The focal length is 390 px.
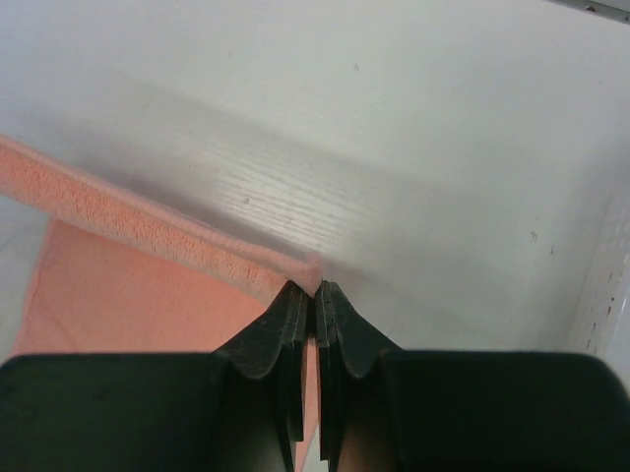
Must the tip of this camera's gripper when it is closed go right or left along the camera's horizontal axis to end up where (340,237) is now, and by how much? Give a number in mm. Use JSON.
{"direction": "right", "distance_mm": 23}

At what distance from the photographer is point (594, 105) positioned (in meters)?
0.277

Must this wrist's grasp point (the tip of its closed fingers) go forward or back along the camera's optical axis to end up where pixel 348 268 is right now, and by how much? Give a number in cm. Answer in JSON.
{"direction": "forward", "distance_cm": 13.9}

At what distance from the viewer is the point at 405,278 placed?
0.933 ft

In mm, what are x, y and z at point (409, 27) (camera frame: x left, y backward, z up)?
(-73, -291, 157)

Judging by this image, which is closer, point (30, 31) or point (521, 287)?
point (521, 287)

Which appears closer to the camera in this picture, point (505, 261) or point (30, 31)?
point (505, 261)

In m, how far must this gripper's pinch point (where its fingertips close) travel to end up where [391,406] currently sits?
0.116

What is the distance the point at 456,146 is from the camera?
285 mm

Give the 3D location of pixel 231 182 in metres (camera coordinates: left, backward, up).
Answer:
(0.062, -0.298, 0.040)

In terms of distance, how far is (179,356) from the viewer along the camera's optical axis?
0.033 m

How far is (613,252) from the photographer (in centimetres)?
26.0

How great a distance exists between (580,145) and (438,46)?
126 millimetres

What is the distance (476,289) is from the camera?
280 mm

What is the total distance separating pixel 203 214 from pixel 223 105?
8.7 cm

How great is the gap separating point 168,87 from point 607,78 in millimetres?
329

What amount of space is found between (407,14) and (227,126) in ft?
0.528

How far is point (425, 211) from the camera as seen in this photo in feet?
0.935

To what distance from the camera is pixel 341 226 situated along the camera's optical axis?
29.0cm

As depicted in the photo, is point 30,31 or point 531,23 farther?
point 30,31

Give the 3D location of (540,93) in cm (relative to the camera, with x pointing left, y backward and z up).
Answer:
(-16.7, -28.1, 10.3)

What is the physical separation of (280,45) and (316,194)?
0.120 m

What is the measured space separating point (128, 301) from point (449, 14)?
1.083ft

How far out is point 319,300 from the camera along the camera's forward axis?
119mm

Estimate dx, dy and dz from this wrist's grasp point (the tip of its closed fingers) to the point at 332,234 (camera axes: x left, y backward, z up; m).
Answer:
(-0.017, -0.141, 0.019)
